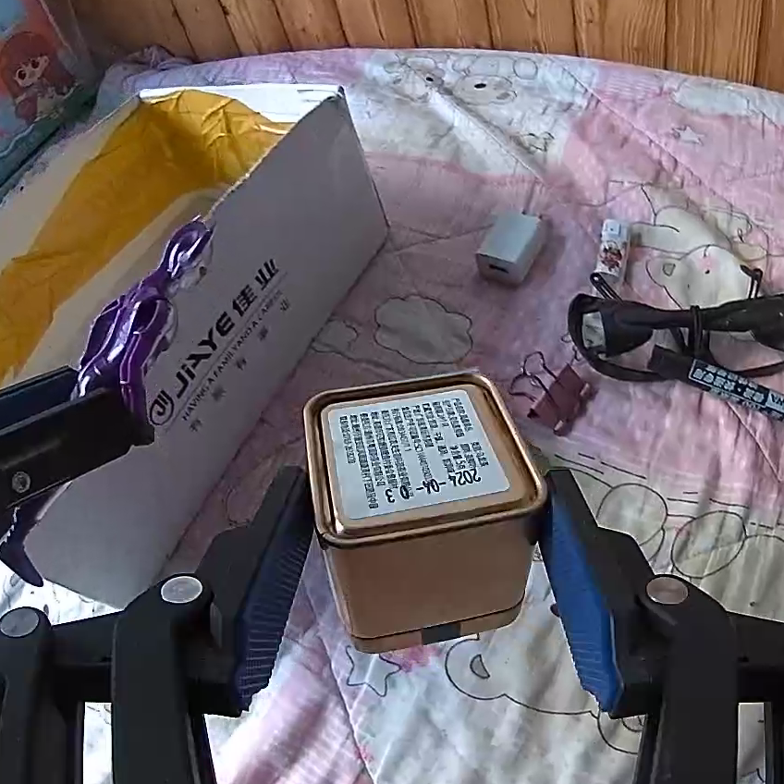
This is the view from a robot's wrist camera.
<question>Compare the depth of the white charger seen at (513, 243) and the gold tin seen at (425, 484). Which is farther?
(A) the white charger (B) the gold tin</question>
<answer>(A)</answer>
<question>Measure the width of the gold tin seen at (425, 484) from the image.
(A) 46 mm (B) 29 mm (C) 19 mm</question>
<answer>(A)</answer>
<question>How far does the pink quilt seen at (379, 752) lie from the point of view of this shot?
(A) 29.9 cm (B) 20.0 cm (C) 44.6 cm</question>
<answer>(B)</answer>
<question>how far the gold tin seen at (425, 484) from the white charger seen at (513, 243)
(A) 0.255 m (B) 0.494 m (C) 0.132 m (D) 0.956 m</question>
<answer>(A)</answer>
